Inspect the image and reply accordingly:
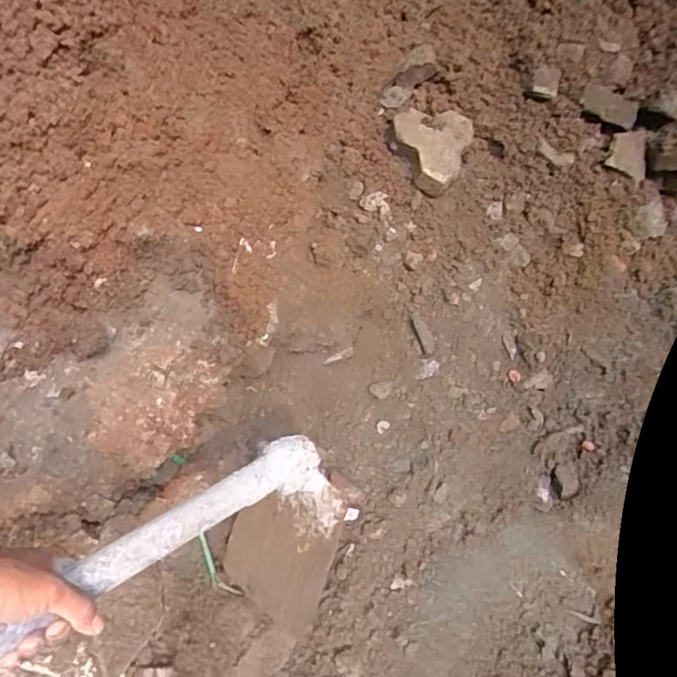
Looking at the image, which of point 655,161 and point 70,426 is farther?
point 655,161

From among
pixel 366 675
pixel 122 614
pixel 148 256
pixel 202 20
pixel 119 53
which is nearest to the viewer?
pixel 122 614

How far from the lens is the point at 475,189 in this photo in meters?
1.127

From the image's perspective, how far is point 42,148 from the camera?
959 millimetres

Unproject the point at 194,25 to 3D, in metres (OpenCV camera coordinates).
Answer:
(-0.324, -0.702, 1.181)

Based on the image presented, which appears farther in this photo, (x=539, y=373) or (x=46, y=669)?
(x=539, y=373)

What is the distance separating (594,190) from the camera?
1079 mm

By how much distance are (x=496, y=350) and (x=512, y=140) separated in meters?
0.445

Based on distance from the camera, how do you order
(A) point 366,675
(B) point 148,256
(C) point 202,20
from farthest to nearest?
(C) point 202,20 > (B) point 148,256 > (A) point 366,675

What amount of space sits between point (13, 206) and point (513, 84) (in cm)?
100.1

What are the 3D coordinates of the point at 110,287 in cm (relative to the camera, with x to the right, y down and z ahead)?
(-39.0, -8.7, 90.2)

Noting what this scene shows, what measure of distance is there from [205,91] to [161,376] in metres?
0.660

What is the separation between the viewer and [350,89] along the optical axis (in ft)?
3.649

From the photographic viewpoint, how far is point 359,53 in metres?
1.155

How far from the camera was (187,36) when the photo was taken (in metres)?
1.150

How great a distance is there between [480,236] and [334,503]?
66.1 centimetres

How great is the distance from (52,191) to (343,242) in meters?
0.541

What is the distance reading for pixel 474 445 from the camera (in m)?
0.968

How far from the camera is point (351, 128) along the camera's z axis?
1.094 m

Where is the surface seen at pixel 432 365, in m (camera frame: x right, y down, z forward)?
(0.182, 0.052, 1.020)

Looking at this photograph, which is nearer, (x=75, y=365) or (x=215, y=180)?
(x=75, y=365)

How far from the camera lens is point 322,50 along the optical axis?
117.2 cm

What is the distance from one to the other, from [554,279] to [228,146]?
0.730 meters
